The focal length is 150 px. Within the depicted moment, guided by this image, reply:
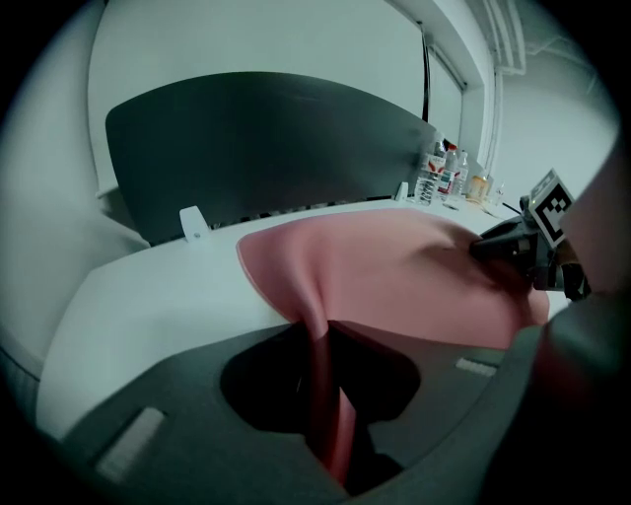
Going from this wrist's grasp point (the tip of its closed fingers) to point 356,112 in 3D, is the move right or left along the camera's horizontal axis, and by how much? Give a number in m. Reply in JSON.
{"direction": "right", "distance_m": 0.074}

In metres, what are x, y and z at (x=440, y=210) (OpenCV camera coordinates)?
(0.397, -0.122, 0.382)

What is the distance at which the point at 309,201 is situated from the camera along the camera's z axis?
31.0cm

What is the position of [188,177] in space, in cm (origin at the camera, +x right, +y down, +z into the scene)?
(-19.7, -11.3, 17.9)

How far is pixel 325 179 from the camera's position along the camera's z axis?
0.293 metres

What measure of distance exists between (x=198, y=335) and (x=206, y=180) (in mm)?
222

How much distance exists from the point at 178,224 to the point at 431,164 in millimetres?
622

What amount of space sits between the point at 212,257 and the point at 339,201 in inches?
11.26

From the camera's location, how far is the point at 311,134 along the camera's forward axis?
0.743ft

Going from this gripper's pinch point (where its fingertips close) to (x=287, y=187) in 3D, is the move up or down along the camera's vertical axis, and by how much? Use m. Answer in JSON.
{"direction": "up", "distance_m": 0.170}

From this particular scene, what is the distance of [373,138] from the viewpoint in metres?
0.275

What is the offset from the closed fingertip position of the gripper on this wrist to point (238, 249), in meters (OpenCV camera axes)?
(-0.114, -0.053, 0.083)

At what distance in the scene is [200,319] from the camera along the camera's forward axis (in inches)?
4.97

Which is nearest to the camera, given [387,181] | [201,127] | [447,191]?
[201,127]

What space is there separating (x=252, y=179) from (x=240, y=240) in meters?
0.110

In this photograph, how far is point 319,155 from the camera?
0.257 meters

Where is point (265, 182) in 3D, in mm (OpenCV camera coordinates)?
(-87, -118, 246)

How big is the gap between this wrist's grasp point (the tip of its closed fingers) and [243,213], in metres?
0.238

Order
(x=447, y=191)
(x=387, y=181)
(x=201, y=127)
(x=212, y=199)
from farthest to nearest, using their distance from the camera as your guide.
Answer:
(x=447, y=191) > (x=387, y=181) > (x=212, y=199) > (x=201, y=127)

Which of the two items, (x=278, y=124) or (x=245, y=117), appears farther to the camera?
(x=278, y=124)

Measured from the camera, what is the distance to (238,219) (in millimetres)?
262

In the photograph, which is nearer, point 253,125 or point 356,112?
point 253,125

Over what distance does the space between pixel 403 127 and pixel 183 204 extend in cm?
51.2

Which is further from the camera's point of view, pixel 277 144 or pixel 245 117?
pixel 277 144

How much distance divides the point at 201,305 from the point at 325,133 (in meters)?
0.327

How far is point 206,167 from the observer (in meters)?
0.186

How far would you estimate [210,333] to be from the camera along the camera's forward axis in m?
0.117
